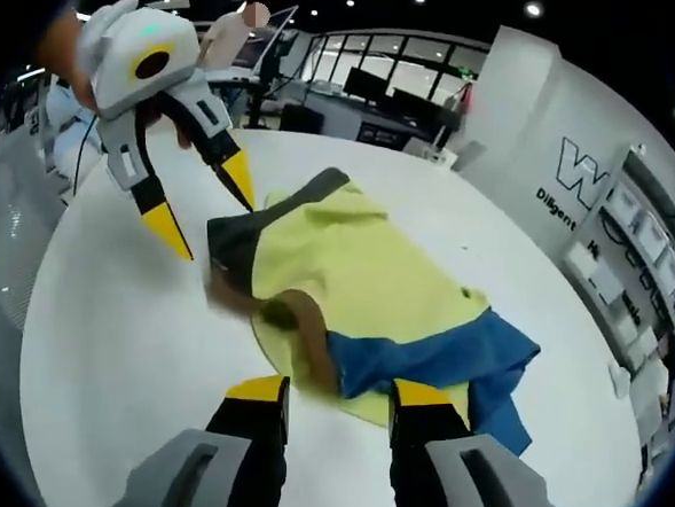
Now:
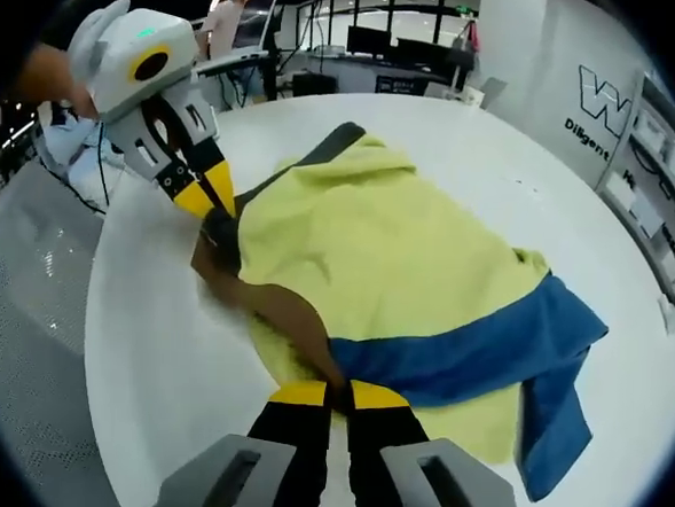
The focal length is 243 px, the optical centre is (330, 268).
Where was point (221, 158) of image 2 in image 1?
moved
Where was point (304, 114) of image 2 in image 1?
[268, 149]
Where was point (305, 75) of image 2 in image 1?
[297, 106]
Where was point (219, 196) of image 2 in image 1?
moved
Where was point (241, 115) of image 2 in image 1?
hidden
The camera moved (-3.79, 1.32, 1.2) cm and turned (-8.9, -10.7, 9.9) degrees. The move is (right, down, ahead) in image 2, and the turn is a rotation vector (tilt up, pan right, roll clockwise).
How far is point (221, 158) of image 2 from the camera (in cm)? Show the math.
Same point in image 1: it moved, so can't triangulate
Estimated depth: about 15.7 cm
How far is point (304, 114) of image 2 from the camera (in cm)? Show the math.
Same point in image 1: (268, 149)
Lens distortion: too large to triangulate
Estimated depth: about 38.7 cm
